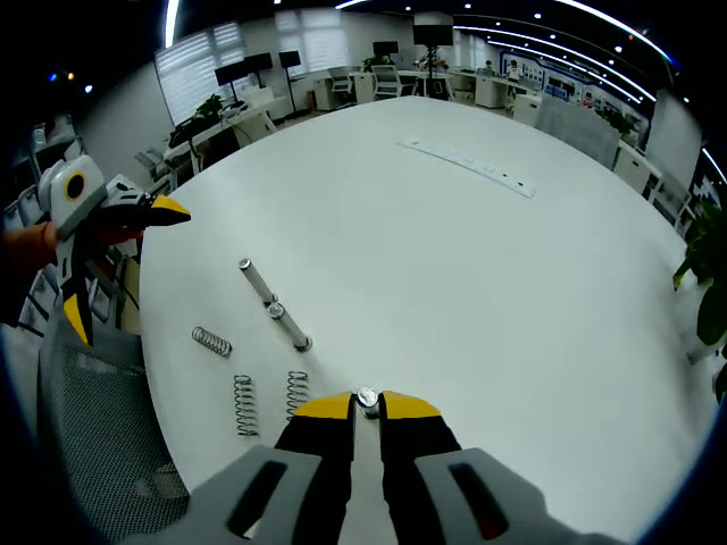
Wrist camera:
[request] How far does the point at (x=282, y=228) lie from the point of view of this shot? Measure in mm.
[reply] Its depth is about 301 millimetres.
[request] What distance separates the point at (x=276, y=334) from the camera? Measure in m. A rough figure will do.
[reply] It's 0.21 metres away.
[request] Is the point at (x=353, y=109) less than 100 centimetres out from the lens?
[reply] yes
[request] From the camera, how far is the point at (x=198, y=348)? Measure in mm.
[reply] 201 millimetres from the camera.
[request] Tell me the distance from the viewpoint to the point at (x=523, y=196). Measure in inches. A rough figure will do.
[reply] 12 inches or so.
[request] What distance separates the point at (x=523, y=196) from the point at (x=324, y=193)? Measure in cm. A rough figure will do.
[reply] It's about 31 centimetres.
